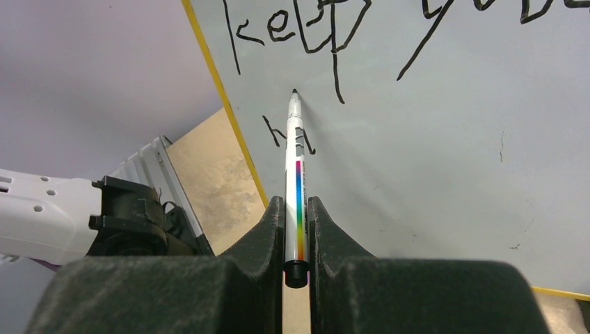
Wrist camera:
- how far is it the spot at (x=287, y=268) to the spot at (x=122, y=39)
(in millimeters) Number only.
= 501
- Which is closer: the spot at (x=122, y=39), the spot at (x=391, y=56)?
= spot at (x=391, y=56)
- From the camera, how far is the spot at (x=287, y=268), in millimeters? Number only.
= 113
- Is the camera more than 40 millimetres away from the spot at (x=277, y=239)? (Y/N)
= Y
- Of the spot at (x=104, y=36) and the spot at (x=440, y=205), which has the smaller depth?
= spot at (x=440, y=205)
